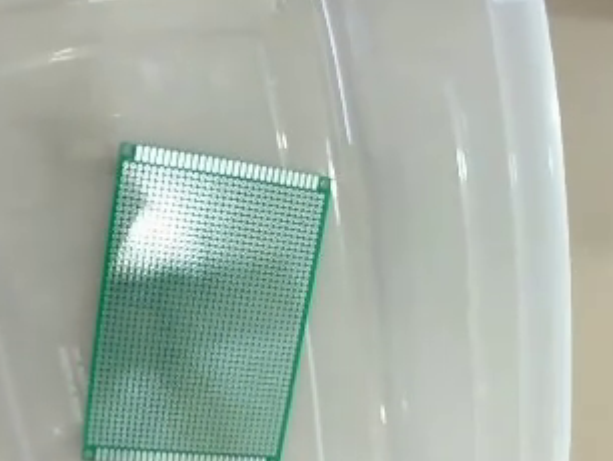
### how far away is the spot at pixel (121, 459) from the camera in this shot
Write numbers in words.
two hundred sixty-five millimetres

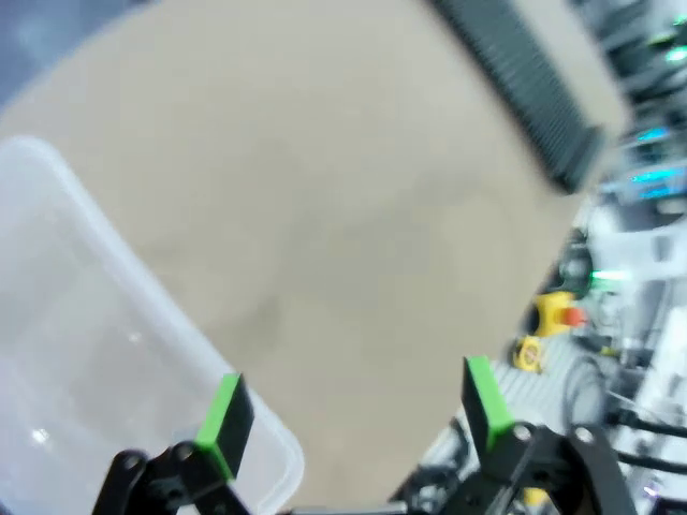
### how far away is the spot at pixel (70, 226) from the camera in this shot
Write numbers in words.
two hundred eighty-seven millimetres

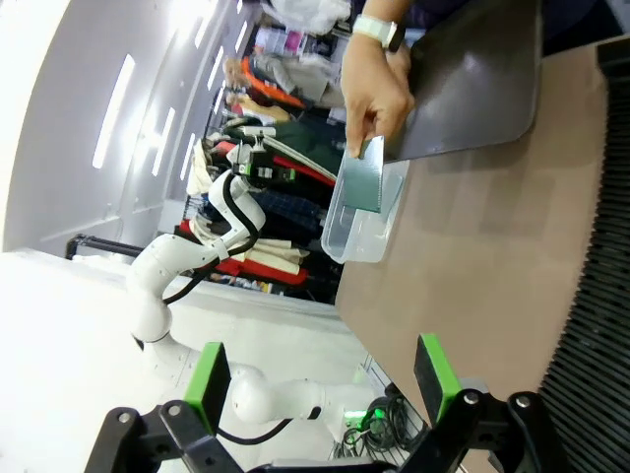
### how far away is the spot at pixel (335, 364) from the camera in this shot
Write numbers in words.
two thousand twenty-nine millimetres

